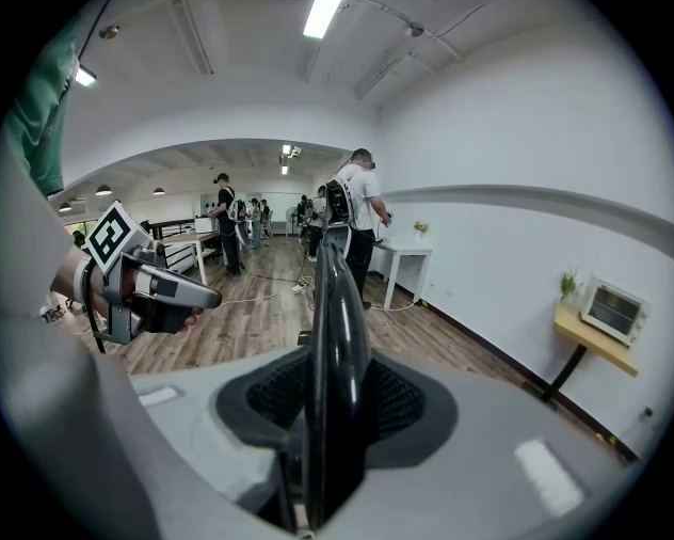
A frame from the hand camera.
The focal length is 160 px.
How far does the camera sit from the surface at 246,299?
It's 1920 millimeters away.
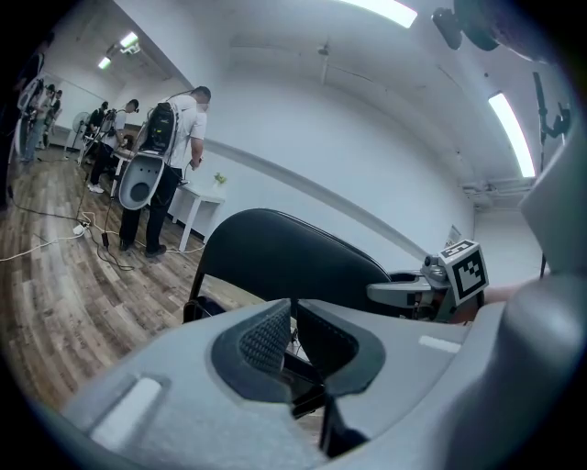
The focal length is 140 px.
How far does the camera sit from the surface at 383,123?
It's 1572 millimeters away.
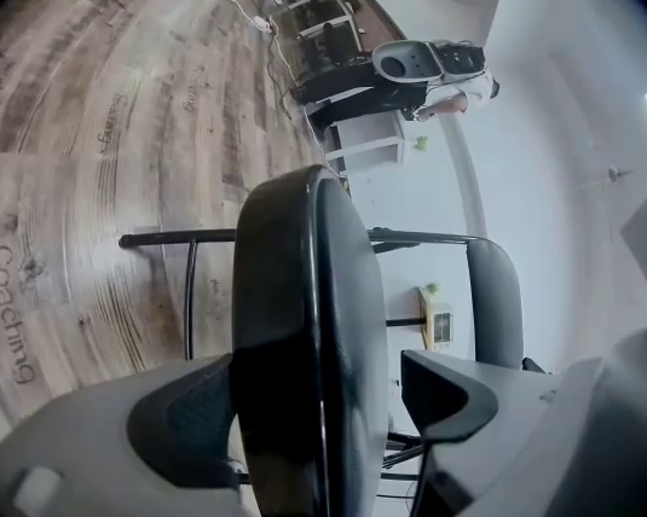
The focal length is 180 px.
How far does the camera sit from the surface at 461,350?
It's 1817 millimeters away.
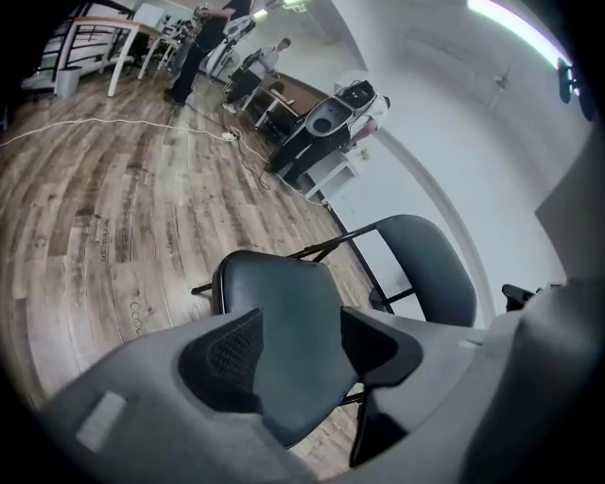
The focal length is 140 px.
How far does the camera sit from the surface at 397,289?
It's 1779 millimeters away.
